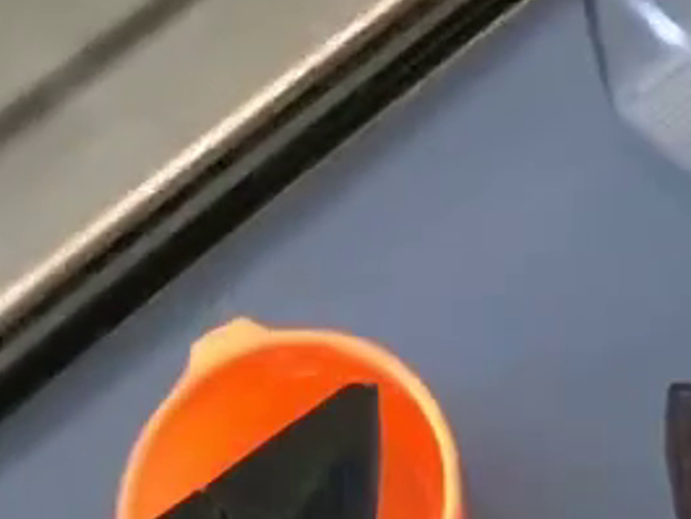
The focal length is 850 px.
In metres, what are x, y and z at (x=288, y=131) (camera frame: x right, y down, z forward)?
(-0.018, -0.043, 0.290)

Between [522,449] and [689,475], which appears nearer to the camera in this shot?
[689,475]

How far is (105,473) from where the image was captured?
26.3 cm

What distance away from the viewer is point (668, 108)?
0.879ft

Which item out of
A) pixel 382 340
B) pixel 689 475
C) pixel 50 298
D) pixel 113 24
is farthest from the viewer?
pixel 113 24

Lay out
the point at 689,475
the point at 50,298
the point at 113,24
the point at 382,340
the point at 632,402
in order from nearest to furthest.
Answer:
1. the point at 689,475
2. the point at 632,402
3. the point at 382,340
4. the point at 50,298
5. the point at 113,24

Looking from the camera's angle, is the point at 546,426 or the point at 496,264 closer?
the point at 546,426

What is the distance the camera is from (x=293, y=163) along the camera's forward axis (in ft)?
0.961

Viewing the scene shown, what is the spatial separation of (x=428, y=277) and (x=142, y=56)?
51.04 inches

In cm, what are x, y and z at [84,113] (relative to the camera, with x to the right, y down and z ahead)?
(-41.7, -23.7, 143.7)

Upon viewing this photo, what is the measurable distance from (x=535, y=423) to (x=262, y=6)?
1312mm

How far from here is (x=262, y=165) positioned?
0.288 m

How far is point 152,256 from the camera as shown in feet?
0.932

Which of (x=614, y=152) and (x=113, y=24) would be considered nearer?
(x=614, y=152)

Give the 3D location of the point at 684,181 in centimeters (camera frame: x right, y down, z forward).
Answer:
(10.7, -2.5, 25.6)

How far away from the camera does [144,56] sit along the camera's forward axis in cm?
146.0

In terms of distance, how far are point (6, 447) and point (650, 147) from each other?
0.225 metres

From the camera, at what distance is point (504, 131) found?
0.280 m

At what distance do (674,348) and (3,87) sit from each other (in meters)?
1.470

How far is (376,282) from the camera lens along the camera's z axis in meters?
0.268

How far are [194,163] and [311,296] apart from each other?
0.062m

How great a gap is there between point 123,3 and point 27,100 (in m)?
0.235

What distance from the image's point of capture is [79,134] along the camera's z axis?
1.420 m
